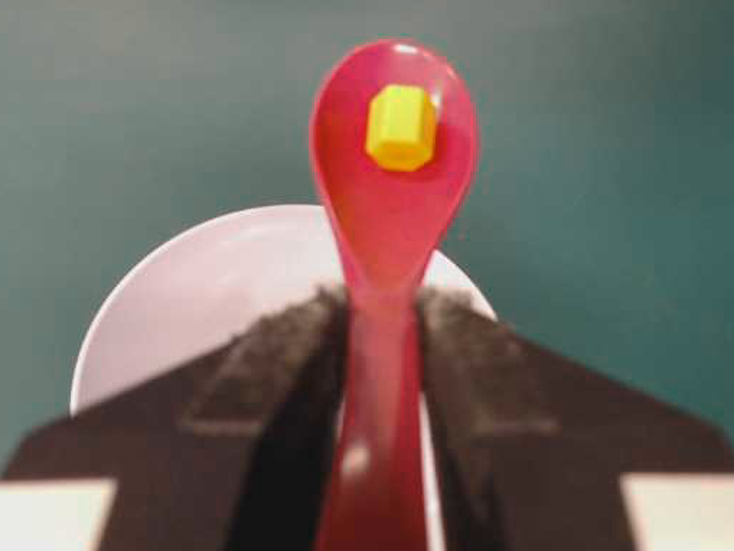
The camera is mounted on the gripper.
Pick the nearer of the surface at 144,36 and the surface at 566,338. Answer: the surface at 566,338
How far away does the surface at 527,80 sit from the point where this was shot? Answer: 505mm
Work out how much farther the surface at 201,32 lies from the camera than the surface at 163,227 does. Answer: 67mm
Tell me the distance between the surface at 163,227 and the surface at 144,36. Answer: 122mm
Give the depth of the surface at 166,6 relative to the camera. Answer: 507mm
